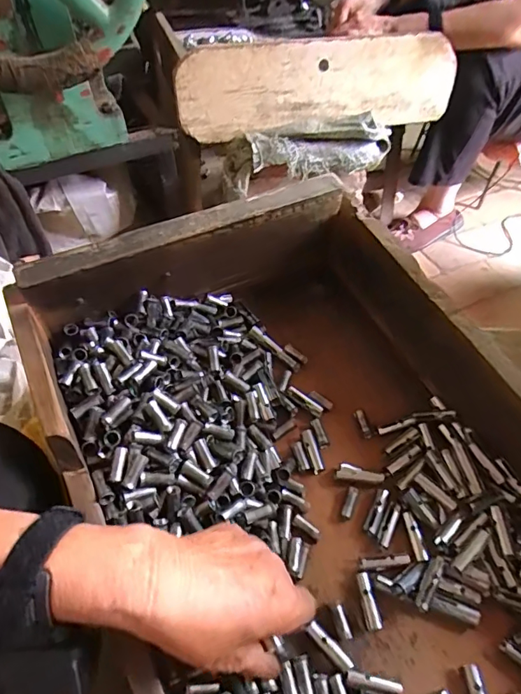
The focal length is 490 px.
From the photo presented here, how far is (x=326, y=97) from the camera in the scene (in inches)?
36.41

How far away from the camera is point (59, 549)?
0.859 feet

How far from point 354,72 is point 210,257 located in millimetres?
651

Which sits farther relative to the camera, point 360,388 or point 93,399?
point 360,388

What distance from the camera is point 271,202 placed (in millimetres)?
445

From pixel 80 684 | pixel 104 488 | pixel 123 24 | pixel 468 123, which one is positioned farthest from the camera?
pixel 468 123

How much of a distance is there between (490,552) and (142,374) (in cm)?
30.1

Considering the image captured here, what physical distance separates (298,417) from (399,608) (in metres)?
0.166

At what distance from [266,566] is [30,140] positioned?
73.8 cm

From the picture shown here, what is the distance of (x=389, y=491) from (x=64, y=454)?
254 mm

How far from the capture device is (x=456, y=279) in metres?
1.272

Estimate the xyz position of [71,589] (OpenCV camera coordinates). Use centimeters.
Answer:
(-9.8, 12.5, 25.1)

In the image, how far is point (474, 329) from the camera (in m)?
0.400

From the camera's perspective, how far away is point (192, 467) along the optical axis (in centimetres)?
36.4

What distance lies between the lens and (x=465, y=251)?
133.4 cm

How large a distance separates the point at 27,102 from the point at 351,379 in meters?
0.633

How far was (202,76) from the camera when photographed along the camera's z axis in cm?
84.3

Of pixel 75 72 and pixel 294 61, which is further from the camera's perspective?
pixel 294 61

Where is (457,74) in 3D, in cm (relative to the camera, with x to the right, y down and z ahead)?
(40.2, -55.5, 99.2)

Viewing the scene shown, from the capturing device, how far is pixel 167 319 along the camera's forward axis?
44.4cm

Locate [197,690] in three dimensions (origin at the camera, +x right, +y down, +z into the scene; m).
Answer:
(-0.040, 0.219, 0.310)

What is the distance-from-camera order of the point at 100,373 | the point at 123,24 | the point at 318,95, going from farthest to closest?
the point at 318,95 > the point at 123,24 > the point at 100,373

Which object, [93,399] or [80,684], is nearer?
[80,684]
